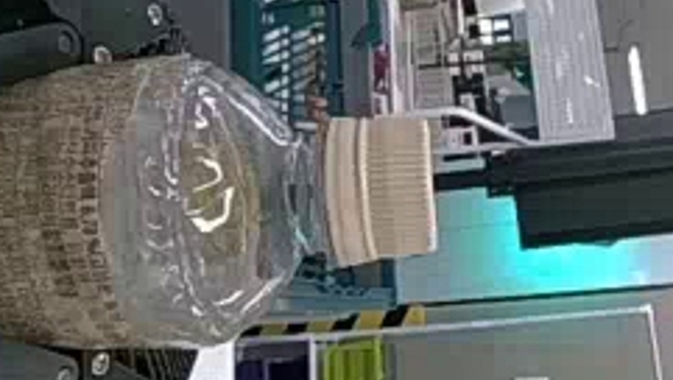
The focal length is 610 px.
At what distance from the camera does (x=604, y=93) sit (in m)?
1.532

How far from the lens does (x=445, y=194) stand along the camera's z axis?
239.8 centimetres

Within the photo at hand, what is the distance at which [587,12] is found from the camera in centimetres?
160.4

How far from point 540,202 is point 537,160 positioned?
114 millimetres

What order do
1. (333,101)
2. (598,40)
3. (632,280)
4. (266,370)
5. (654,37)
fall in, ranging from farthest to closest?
(654,37)
(632,280)
(266,370)
(598,40)
(333,101)

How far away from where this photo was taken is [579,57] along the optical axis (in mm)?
1578

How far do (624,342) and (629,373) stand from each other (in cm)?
10.7

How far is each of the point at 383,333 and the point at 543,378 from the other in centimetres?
61.4

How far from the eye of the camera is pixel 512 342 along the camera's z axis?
2.137 meters

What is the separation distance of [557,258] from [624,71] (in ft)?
16.434

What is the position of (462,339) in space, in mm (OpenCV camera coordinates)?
(467, 555, 2195)

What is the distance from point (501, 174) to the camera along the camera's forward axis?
1518mm

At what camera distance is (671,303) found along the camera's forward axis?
6.513 ft

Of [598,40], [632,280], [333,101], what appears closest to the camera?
[333,101]

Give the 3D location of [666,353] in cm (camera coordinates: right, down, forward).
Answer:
(114.4, 57.0, 195.3)

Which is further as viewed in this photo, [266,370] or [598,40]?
[266,370]

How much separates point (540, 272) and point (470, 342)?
0.374m

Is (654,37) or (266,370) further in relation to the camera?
(654,37)

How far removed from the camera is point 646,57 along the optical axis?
17.921 ft

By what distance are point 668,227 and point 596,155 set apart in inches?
11.23

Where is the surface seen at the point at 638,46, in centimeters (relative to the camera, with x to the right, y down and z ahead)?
(297.4, -143.0, 566.0)

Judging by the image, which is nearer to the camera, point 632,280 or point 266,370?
point 266,370

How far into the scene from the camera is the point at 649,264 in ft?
6.997
